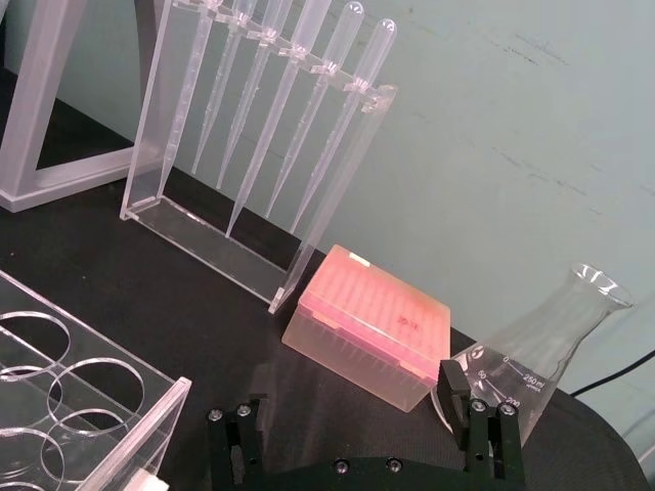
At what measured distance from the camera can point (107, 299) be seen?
0.269 m

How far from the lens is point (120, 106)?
0.778 meters

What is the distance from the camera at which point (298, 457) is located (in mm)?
235

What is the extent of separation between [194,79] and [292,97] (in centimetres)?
38.2

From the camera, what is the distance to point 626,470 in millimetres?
355

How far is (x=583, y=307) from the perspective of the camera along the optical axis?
0.252m

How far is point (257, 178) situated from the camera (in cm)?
74.2

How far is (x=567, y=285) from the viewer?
26.2cm

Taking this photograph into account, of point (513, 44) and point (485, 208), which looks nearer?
point (513, 44)

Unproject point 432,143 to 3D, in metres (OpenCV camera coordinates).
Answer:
(0.164, -0.160, 0.626)

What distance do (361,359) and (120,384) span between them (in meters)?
0.155

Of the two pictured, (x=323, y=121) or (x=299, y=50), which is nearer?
(x=299, y=50)

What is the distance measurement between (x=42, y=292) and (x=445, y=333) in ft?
0.916

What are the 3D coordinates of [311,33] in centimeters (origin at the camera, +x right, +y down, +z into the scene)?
(-0.9, -13.2, 24.7)

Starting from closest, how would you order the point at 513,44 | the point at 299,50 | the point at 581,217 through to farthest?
the point at 299,50, the point at 513,44, the point at 581,217

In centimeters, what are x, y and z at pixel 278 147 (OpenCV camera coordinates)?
(-8.4, -17.2, 70.5)

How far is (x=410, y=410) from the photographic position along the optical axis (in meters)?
0.301

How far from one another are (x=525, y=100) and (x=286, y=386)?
52.2cm

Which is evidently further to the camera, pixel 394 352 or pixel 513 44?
pixel 513 44

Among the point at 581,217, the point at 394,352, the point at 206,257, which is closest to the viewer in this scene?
the point at 394,352

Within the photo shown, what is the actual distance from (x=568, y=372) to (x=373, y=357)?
2.044ft

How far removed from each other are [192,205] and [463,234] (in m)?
0.449

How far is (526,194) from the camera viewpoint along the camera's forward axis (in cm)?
61.6
